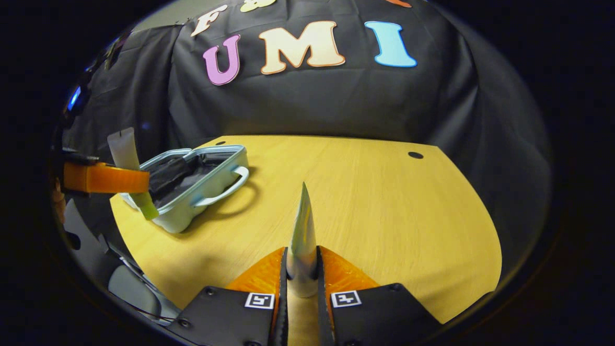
Operator: Of the spot at column 208, row 108 and the spot at column 296, row 279, which is a longer way from the camera?
Robot: The spot at column 208, row 108.
Operator: How big is the depth gap between the spot at column 362, row 202 and the spot at column 185, row 258?
Robot: 0.129 metres.
Operator: Okay, how far behind the spot at column 243, row 245 does the spot at column 404, row 173 sit?
Robot: 0.167 metres.
